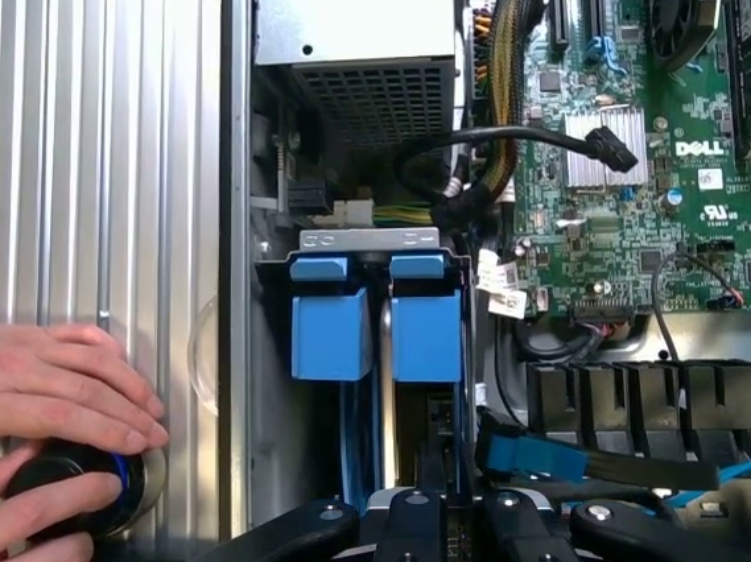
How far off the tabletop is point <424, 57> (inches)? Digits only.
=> 6.6
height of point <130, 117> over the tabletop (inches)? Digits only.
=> 0.0
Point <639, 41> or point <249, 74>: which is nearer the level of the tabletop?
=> point <639, 41>
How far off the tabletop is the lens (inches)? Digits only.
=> 12.8
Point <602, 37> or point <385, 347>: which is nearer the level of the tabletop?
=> point <602, 37>
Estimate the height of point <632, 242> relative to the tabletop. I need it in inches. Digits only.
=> 0.7
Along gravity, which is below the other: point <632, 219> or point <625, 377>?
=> point <632, 219>
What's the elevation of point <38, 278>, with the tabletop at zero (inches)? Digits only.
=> 0.0
